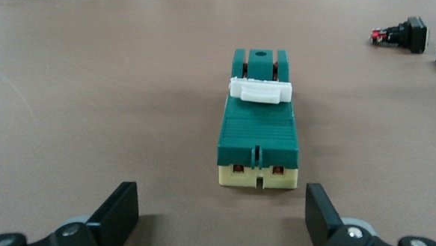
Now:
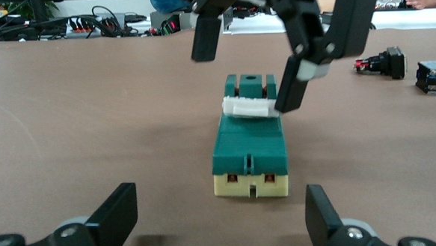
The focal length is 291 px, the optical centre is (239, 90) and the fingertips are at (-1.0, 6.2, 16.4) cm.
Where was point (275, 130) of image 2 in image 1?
[286, 116]
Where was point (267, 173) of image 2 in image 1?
[275, 165]
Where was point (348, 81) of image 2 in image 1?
[362, 53]
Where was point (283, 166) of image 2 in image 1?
[294, 159]
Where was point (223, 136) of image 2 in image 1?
[229, 122]
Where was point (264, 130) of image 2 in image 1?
[274, 117]
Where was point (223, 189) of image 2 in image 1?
[228, 179]
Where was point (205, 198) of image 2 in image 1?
[208, 186]
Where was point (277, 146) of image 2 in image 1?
[287, 137]
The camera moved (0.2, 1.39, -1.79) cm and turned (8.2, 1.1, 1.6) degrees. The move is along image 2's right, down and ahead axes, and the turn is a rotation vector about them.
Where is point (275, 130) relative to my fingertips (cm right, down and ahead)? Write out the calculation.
In image 1: (286, 116)
Lens distortion: small
With the camera's turn undone = (286, 116) rotated by (-8.2, -1.1, -1.6) degrees = (283, 157)
Shift in y = 157 - 130 = 27 px
Pixels from centre = 157 - 90 = 67 px
Depth = (focal length × move down - pixels from centre × move ahead) / shift = (291 × 1.39 - 67 × (-1.79)) / 27 = (404.49 - (-119.93)) / 27 = 524.42 / 27 = 19.4 cm
Right of the camera = (x - centre x) × depth / focal length = (275 - 239) × 19.4 / 291 = 2.4 cm
Down from the camera = (y - centre y) × depth / focal length = (130 - 90) × 19.4 / 291 = 2.7 cm
Offset = (right, down, depth) - fingertips = (2.4, 2.7, 19.4) - (-1.0, 6.2, 16.4) = (3.4, -3.5, 3.0) cm
If I closed now, would that point be between the fingertips? no
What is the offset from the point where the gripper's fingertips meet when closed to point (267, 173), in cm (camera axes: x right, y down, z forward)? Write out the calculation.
In image 1: (275, 165)
Lens distortion: small
With the camera's turn undone = (275, 165) rotated by (-8.2, -1.1, -1.6) degrees = (274, 210)
Shift in y = 210 - 173 = 37 px
Pixels from centre = 210 - 90 = 120 px
Depth = (focal length × move down - pixels from centre × move ahead) / shift = (291 × 1.39 - 120 × (-1.79)) / 37 = (404.49 - (-214.8)) / 37 = 619.29 / 37 = 16.7 cm
Right of the camera = (x - centre x) × depth / focal length = (267 - 239) × 16.7 / 291 = 1.6 cm
Down from the camera = (y - centre y) × depth / focal length = (173 - 90) × 16.7 / 291 = 4.8 cm
Offset = (right, down, depth) - fingertips = (1.6, 4.8, 16.7) - (-1.0, 6.2, 16.4) = (2.6, -1.4, 0.3) cm
If I closed now, would that point be between the fingertips? maybe
